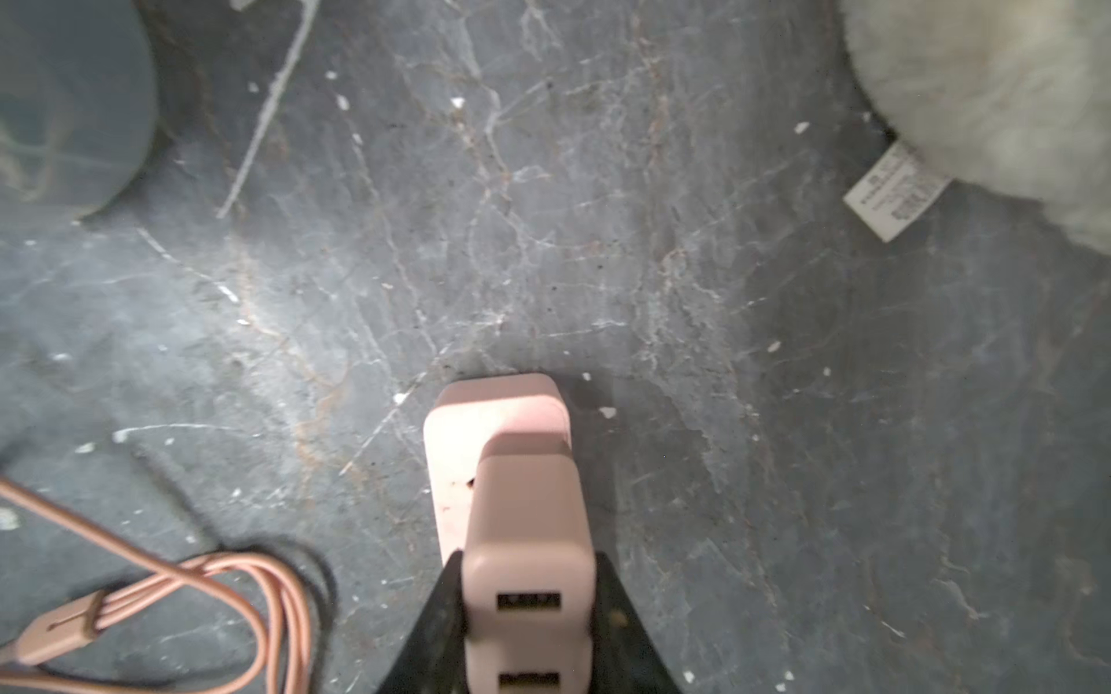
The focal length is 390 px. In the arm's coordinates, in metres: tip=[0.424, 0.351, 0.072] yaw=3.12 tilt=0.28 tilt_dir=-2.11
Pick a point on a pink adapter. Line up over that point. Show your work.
Pink adapter: pixel (528, 529)
Going straight down, the gripper lands at: (537, 569)
Error right in the picture ≈ -0.004 m
Error up in the picture ≈ 0.022 m
Picture right, in the arm's axes = (cos(yaw), sin(yaw)) = (cos(3.12), sin(3.12)) = (-1.000, 0.022)
Picture up, in the arm's axes = (-sin(yaw), cos(yaw)) = (-0.022, -1.000)
Move = error right × picture right + error up × picture up = -0.004 × (-1.000, 0.022) + 0.022 × (-0.022, -1.000) = (0.004, -0.022) m
New position = tip + move = (0.424, 0.351) + (0.004, -0.022) = (0.428, 0.329) m
Length of the move = √(0.004² + (-0.022)²) = 0.022 m
Lined up before moving (within 0.02 m)? 0.022 ≥ 0.02, so no
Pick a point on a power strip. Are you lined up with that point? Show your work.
Power strip: pixel (499, 409)
Going straight down, the gripper lands at: (537, 569)
Error right in the picture ≈ -0.009 m
Error up in the picture ≈ 0.029 m
Picture right, in the arm's axes = (cos(yaw), sin(yaw)) = (cos(3.12), sin(3.12)) = (-1.000, 0.022)
Picture up, in the arm's axes = (-sin(yaw), cos(yaw)) = (-0.022, -1.000)
Move = error right × picture right + error up × picture up = -0.009 × (-1.000, 0.022) + 0.029 × (-0.022, -1.000) = (0.008, -0.029) m
New position = tip + move = (0.424, 0.351) + (0.008, -0.029) = (0.432, 0.322) m
Length of the move = √(0.008² + (-0.029)²) = 0.030 m
Lined up (within 0.02 m)? 0.030 ≥ 0.02, so no
